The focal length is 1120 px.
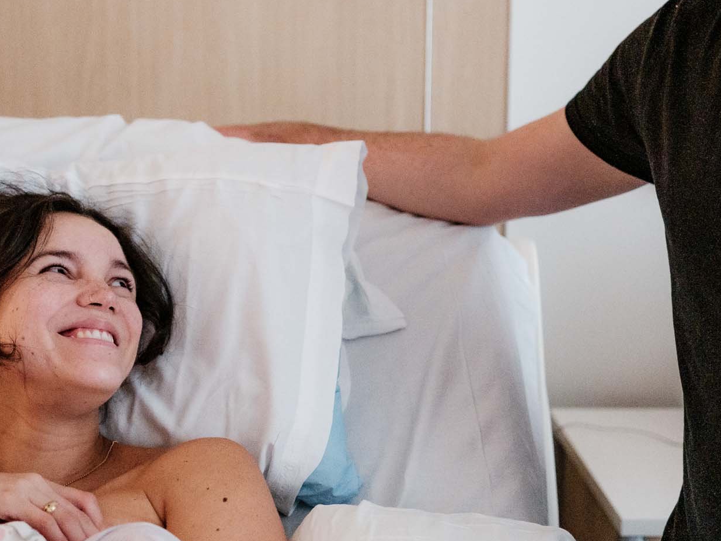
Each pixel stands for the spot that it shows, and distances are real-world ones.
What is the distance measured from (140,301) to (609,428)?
1141 mm

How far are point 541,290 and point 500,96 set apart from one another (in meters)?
0.43

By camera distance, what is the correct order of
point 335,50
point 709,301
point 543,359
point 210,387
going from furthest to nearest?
point 335,50
point 543,359
point 210,387
point 709,301

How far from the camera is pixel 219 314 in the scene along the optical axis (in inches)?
57.8

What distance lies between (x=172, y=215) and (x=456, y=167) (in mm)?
427

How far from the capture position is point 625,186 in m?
1.52

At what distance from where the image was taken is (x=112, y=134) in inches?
67.5

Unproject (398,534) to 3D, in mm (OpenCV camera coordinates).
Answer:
(41, 290, 1263)

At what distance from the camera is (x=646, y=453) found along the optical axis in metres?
2.10

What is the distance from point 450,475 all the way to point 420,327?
226 millimetres

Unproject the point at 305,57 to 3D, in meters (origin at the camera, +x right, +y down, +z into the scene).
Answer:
(-0.12, -0.46, 2.38)

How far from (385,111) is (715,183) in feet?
4.16

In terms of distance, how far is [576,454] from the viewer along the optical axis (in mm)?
2091

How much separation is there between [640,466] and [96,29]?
1.41m

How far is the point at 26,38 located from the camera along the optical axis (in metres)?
2.38

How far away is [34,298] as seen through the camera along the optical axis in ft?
4.35

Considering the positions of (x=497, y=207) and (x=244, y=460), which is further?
(x=497, y=207)

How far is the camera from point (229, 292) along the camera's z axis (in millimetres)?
1478

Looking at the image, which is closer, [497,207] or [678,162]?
[678,162]

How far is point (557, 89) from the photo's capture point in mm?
2404

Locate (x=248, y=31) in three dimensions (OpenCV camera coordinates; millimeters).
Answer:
(-240, -514, 2372)

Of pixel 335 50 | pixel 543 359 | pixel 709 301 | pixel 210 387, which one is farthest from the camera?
pixel 335 50

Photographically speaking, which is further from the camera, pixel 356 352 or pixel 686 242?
pixel 356 352
